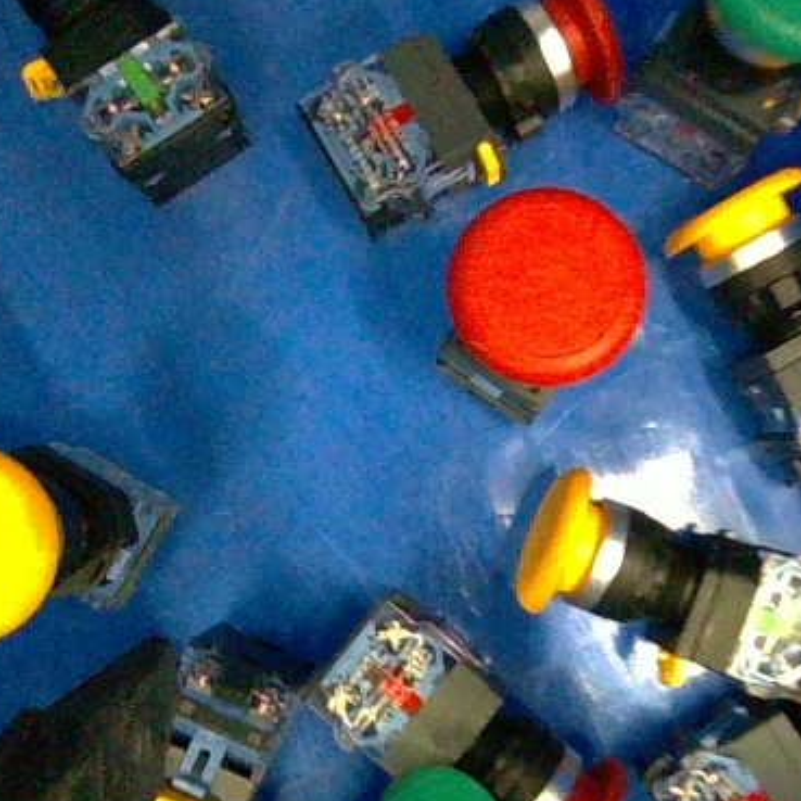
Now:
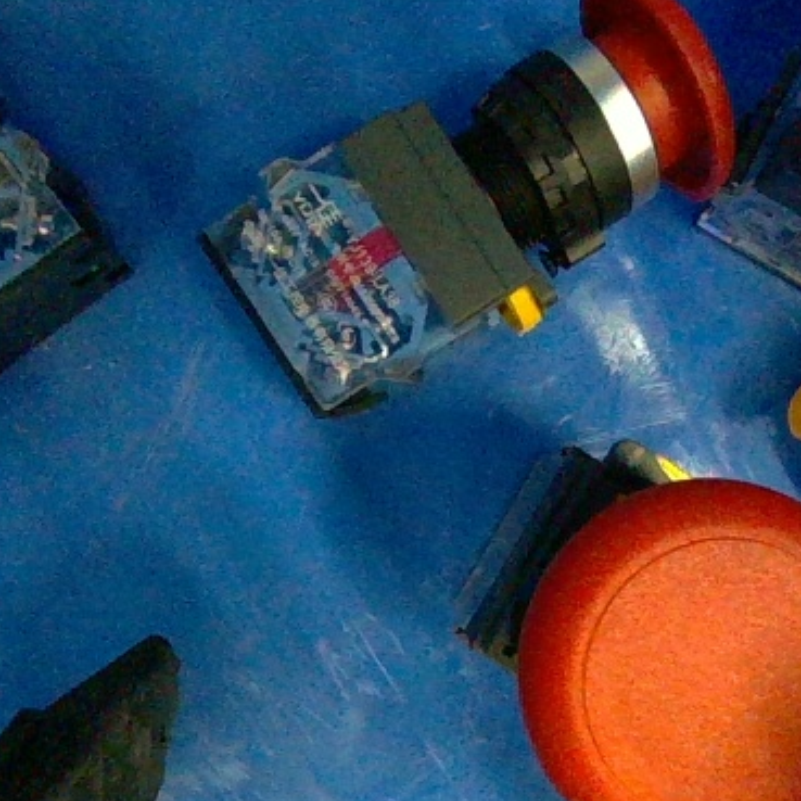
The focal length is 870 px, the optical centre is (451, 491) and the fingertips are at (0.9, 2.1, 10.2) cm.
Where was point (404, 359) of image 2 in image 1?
[412, 182]
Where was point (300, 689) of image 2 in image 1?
[337, 418]
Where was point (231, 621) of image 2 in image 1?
[295, 370]
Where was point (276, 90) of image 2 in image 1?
[351, 32]
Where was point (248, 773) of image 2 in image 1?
[300, 472]
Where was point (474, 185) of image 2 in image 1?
[461, 82]
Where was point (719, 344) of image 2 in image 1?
[629, 208]
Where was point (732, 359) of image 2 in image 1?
[635, 216]
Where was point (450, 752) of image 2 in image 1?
[435, 466]
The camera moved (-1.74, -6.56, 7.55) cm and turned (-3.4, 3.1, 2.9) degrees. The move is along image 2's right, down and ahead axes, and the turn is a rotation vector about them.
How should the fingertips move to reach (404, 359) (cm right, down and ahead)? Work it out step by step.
Match in image 1: (412, 182)
Lens distortion: small
Corrected for the turn = (412, 182) rotated by (3.4, -3.1, -2.9) degrees = (346, 125)
Shift in y = 125 - 359 = -234 px
Pixels from centre = 125 - 491 = -366 px
Depth = (focal length · move down - pixels from centre · move ahead) / shift = (870 · (-6.56) - (-366) · 7.55) / (-234) = (-5707.2 - (-2763.3)) / (-234) = -2943.9 / (-234) = 12.6 cm
Right of the camera = (x - centre x) · depth / focal length = (404 - 451) · 12.6 / 870 = -0.7 cm
Down from the camera = (y - centre y) · depth / focal length = (359 - 491) · 12.6 / 870 = -1.9 cm
Offset = (right, down, depth) - fingertips = (-0.7, -1.9, 12.6) - (0.9, 2.1, 10.2) = (-1.6, -4.0, 2.4) cm
Between the fingers? no
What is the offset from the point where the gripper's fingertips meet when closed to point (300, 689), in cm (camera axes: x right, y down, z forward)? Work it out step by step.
Match in image 1: (337, 418)
Lens distortion: small
Corrected for the turn = (337, 418) rotated by (3.4, -3.1, -2.9) degrees = (283, 372)
Shift in y = 372 - 689 = -317 px
Pixels from centre = 372 - 491 = -119 px
Depth = (focal length · move down - pixels from centre · move ahead) / shift = (870 · (-6.56) - (-119) · 7.55) / (-317) = (-5707.2 - (-898.45)) / (-317) = -4808.75 / (-317) = 15.2 cm
Right of the camera = (x - centre x) · depth / focal length = (300 - 451) · 15.2 / 870 = -2.6 cm
Down from the camera = (y - centre y) · depth / focal length = (689 - 491) · 15.2 / 870 = 3.5 cm
Offset = (right, down, depth) - fingertips = (-2.6, 3.5, 15.2) - (0.9, 2.1, 10.2) = (-3.5, 1.4, 5.0) cm
Between the fingers? no
